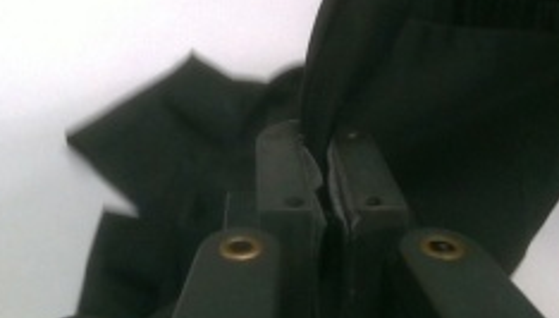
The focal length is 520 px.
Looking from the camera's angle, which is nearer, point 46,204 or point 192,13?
point 46,204

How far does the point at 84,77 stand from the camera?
0.883 ft

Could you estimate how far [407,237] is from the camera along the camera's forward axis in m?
0.075

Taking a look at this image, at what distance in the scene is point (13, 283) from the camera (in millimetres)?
190

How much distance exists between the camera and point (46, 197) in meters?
0.217

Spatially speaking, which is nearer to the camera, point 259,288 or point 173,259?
point 259,288

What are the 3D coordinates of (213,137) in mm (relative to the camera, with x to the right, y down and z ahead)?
(-35, -12, 274)

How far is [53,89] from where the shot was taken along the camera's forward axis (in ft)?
0.836

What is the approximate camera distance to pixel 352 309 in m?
0.083

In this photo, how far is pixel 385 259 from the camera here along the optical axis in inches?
3.12

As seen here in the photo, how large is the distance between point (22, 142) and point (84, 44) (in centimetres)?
8.0

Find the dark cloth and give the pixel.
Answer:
[459, 108]

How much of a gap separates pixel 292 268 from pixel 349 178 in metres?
0.019

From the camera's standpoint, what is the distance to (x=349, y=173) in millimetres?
91

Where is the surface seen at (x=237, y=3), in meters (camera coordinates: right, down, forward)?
(-0.031, -0.114, 0.376)

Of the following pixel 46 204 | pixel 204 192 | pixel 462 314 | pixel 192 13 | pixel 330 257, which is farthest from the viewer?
pixel 192 13

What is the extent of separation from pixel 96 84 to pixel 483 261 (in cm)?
24.0

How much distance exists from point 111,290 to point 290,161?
0.436 ft
